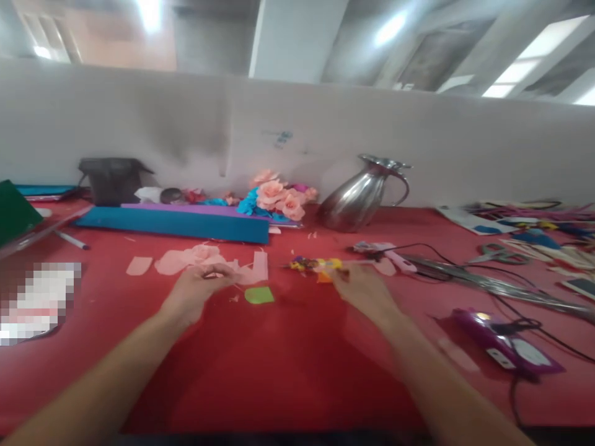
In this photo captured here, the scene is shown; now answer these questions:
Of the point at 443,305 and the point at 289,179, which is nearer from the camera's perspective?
the point at 443,305

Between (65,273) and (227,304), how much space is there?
31.3 centimetres

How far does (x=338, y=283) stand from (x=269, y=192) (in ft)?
1.01

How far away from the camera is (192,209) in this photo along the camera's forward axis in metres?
0.50

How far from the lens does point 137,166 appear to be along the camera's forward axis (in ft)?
1.45

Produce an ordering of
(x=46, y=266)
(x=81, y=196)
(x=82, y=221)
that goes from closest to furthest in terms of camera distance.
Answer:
(x=46, y=266)
(x=82, y=221)
(x=81, y=196)

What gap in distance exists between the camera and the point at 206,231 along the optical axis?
1.494 feet

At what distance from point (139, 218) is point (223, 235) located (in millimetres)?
224

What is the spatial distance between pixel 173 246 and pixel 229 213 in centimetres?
20.1

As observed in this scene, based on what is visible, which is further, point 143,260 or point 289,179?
point 289,179

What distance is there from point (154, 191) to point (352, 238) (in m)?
0.60

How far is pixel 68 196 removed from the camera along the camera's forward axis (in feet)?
1.29

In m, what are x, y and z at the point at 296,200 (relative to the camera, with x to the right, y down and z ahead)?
(-0.004, -0.075, 0.510)

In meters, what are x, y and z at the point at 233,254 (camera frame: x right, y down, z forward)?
(-0.143, 0.099, 0.431)

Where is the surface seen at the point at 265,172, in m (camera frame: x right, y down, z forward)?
(-0.088, -0.188, 0.553)

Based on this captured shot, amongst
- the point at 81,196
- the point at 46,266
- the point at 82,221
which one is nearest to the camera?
the point at 46,266

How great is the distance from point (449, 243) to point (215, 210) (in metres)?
0.68

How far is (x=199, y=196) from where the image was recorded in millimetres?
546

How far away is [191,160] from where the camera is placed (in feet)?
1.64

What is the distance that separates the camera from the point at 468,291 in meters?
0.56

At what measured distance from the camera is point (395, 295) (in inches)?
18.93

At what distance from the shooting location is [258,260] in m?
0.43

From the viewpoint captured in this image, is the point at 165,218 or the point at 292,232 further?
the point at 292,232
